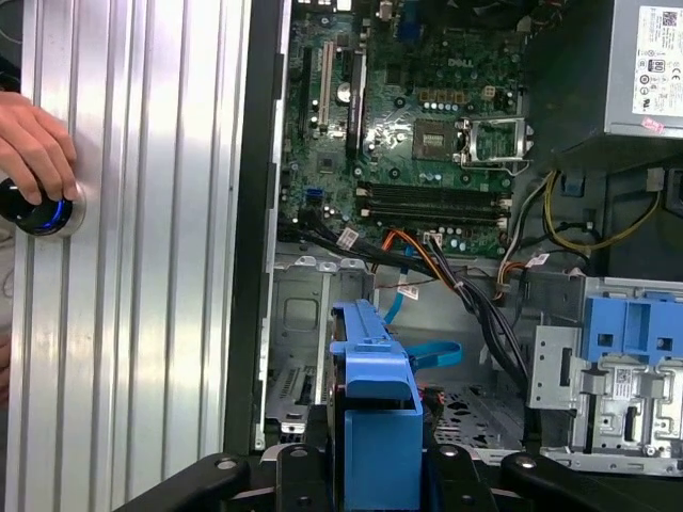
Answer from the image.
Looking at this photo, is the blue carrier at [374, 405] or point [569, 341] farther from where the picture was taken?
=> Point [569, 341].
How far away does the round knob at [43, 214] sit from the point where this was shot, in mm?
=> I'd say 423 mm.
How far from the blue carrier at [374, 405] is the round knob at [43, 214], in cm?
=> My estimate is 44.5 cm.
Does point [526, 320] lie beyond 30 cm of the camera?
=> yes
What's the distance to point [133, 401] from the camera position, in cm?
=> The camera is 47.2 cm from point [133, 401].
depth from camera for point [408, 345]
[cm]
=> Depth: 46.6 cm.
